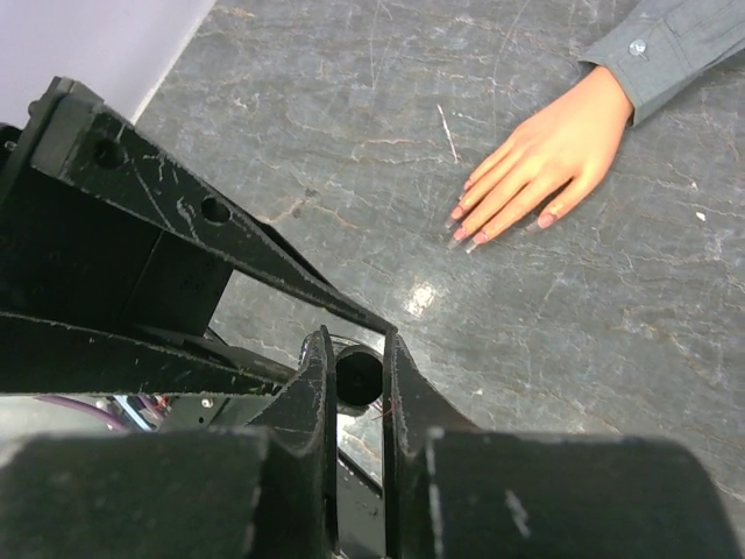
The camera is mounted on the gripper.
To be horizontally centred in the wrist-camera photo, does the grey sleeve at column 674, row 52 need to move right or left?

Left

Given that the grey sleeve at column 674, row 52 won't move, must the nails at column 477, row 238 go left or right to reach it?

Right

in the photo, does the grey sleeve at column 674, row 52 have to go down or up to get to the nails at column 477, row 238?

Down

